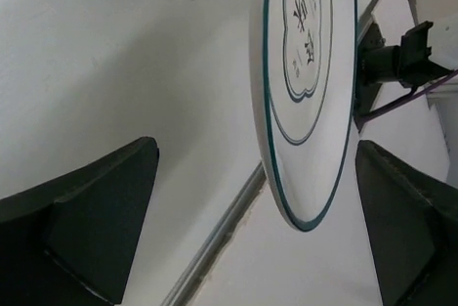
fingertip-to-plate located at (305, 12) lateral offset ... right: 2.4 cm
the plate along-axis offset from the fingertips ... 7.9 cm
